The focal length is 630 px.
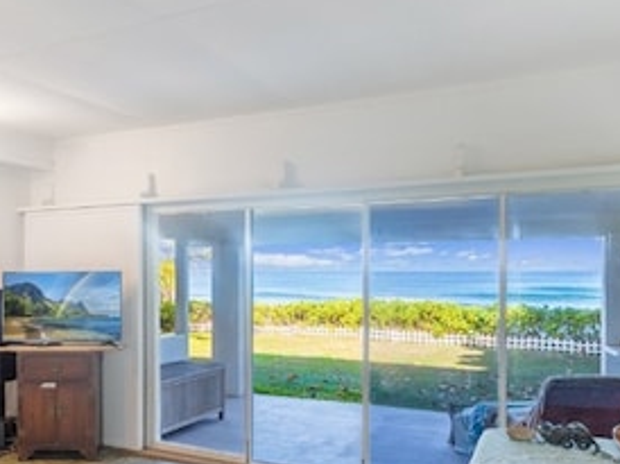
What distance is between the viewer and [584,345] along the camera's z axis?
14.5 feet

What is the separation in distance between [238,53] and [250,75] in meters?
0.41

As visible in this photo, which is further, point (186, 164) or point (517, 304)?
point (186, 164)

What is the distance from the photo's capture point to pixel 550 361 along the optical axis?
442 centimetres

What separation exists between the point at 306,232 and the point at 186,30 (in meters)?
3.02

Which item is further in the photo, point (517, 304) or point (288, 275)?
point (288, 275)

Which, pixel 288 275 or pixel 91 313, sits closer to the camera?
pixel 91 313

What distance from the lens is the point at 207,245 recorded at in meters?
6.07

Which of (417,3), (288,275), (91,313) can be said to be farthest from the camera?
(288,275)

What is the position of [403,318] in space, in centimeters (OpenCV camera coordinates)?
(63, 62, 463)

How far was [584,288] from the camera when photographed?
4361 millimetres

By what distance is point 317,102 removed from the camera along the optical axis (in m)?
4.60

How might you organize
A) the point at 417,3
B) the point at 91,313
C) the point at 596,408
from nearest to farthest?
the point at 417,3 → the point at 596,408 → the point at 91,313

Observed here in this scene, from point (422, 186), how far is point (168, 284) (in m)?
2.41

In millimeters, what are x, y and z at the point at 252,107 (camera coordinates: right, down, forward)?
(-452, -900, 4650)

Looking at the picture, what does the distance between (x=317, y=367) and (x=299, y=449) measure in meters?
1.43

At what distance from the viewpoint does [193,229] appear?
5.80m

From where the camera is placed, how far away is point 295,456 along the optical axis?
507 cm

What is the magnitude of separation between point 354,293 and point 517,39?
2.34m

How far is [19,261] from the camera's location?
17.8ft

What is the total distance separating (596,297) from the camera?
14.3ft

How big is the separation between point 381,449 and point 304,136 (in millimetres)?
2459

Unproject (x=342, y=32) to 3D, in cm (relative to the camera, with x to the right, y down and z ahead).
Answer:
(14, -98, 326)
